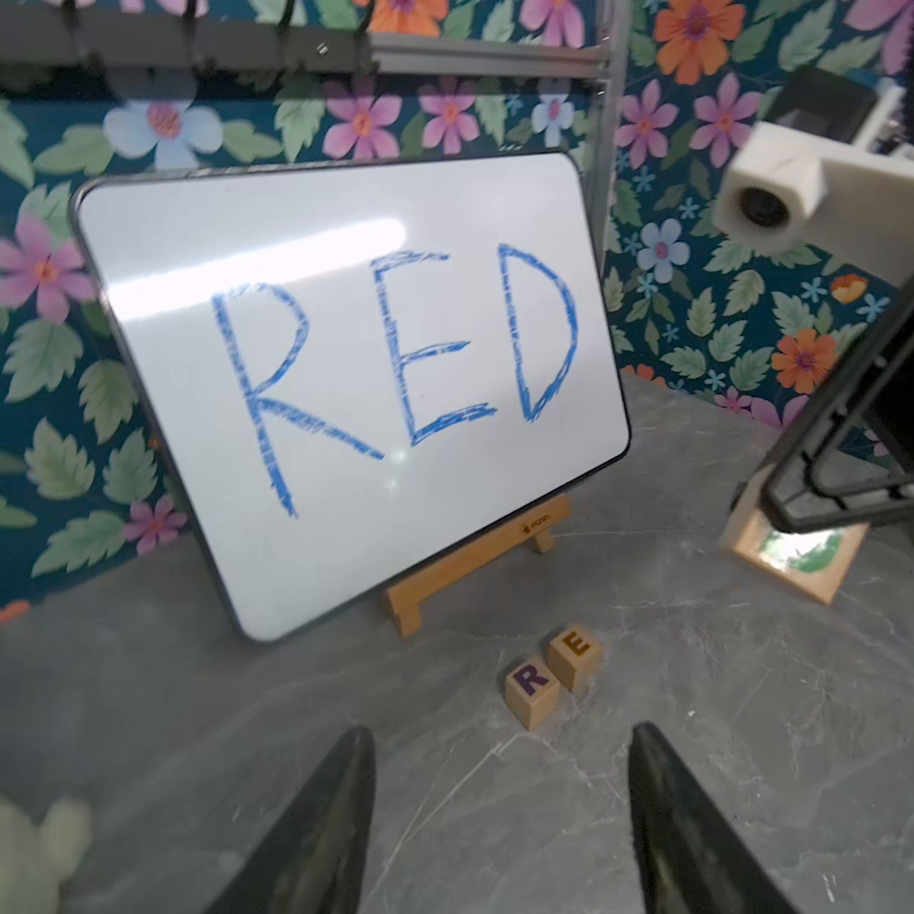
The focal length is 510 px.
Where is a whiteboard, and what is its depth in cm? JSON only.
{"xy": [359, 318], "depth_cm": 39.3}
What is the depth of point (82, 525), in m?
0.477
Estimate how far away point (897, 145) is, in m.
0.159
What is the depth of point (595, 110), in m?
0.758
